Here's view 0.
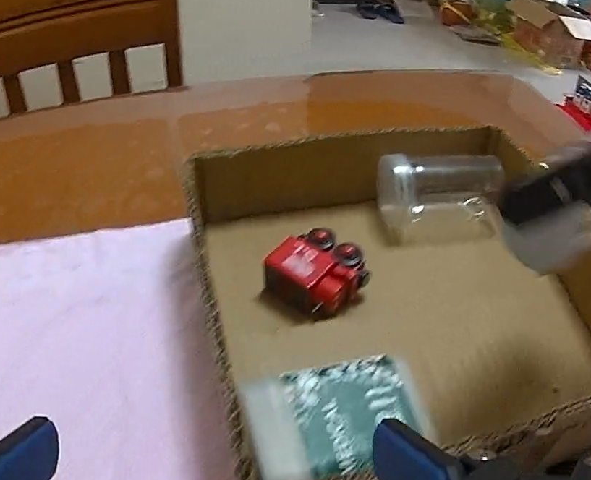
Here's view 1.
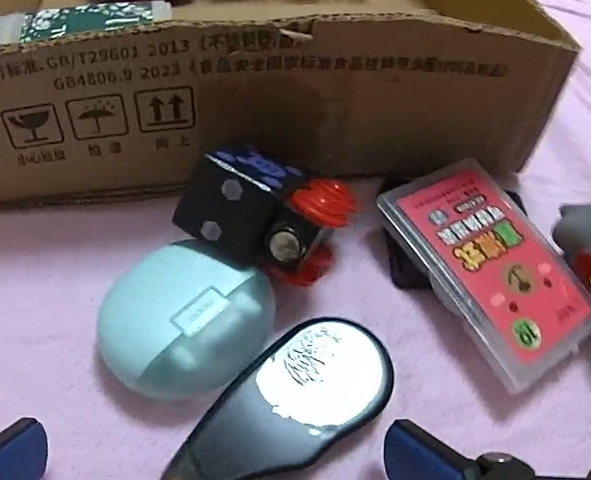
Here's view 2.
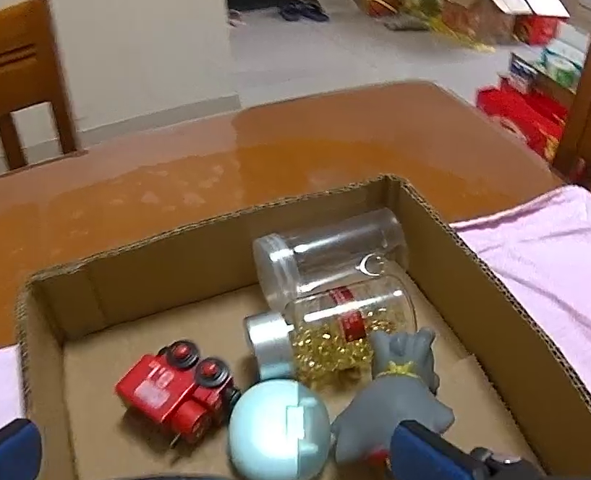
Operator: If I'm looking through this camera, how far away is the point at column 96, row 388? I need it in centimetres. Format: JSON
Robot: {"value_cm": 29.8}
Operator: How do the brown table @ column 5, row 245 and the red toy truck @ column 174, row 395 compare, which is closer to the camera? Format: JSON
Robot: {"value": "red toy truck"}
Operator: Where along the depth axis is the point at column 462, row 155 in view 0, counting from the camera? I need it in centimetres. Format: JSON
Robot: {"value_cm": 41.9}
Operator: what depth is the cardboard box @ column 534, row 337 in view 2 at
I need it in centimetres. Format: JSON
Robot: {"value_cm": 25.5}
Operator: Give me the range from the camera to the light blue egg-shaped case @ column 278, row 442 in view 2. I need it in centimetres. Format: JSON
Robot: {"value_cm": 24.5}
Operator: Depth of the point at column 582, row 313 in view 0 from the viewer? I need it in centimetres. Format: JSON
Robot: {"value_cm": 33.1}
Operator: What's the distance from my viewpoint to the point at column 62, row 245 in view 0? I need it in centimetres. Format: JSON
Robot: {"value_cm": 38.5}
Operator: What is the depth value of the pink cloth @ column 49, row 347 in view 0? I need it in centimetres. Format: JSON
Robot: {"value_cm": 31.2}
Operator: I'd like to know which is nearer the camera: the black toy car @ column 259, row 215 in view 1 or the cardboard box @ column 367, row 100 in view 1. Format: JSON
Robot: {"value": "black toy car"}
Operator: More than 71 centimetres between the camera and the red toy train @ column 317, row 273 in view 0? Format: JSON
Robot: {"value": false}
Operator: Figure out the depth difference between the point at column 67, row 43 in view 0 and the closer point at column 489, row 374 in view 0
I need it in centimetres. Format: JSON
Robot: {"value_cm": 42.0}
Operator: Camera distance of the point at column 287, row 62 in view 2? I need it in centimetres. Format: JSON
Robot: {"value_cm": 265.3}
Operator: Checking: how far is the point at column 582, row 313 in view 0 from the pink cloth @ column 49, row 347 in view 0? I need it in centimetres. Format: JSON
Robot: {"value_cm": 35.7}
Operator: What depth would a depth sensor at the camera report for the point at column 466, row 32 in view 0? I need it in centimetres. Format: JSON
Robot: {"value_cm": 316.3}
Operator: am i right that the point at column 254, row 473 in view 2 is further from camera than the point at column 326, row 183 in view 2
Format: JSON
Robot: {"value": false}
